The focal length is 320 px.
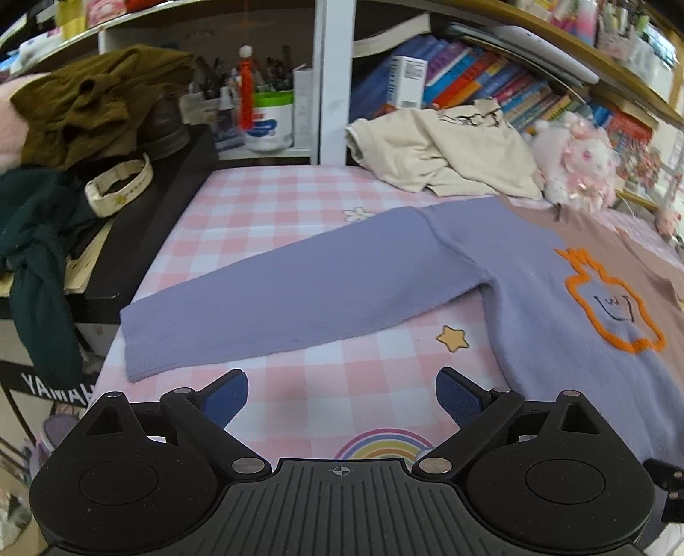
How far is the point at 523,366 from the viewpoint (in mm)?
203

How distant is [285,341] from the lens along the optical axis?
218 mm

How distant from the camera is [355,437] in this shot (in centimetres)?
17.2

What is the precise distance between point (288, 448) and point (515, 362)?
0.166 metres

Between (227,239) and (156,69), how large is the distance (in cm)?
27.5

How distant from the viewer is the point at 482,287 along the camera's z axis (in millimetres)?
259

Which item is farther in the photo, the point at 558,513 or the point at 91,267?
the point at 91,267

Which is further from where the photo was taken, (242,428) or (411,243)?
(411,243)

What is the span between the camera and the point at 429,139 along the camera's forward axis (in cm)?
42.3

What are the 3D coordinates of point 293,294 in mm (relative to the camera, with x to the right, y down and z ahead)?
(-40, 0, 250)

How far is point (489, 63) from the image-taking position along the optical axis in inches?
16.54

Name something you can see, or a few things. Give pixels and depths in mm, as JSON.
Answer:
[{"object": "pink checked tablecloth", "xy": [265, 214], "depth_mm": 344}, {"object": "lilac sleeve", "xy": [299, 295], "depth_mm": 249}]

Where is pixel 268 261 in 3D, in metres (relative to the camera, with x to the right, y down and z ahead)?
(-0.066, -0.030, 0.276)

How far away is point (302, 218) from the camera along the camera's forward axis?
34.1cm

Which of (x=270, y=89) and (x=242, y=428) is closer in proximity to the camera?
(x=242, y=428)

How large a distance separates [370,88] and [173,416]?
0.541 m

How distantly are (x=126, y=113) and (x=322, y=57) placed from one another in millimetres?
267

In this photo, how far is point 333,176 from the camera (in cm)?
43.3
